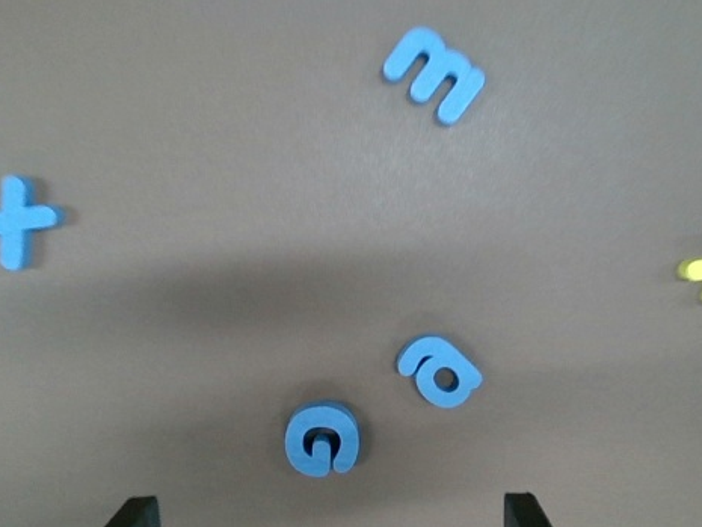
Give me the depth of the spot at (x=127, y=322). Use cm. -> About 24.5 centimetres.
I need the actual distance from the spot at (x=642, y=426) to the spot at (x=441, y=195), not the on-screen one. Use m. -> About 0.133 metres.
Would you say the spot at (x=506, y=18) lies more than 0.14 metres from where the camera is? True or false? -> True.
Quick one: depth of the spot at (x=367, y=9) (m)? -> About 0.233 metres.
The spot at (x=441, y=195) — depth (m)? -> About 0.239 metres.
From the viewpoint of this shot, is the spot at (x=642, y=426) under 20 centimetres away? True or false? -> False.
